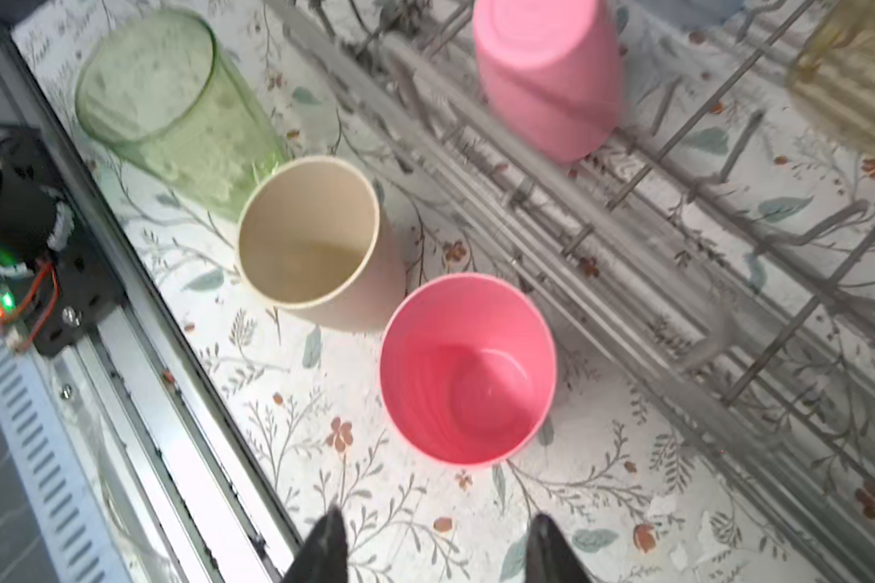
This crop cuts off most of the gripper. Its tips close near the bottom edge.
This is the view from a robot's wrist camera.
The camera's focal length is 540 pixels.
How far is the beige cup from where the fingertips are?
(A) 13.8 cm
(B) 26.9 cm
B
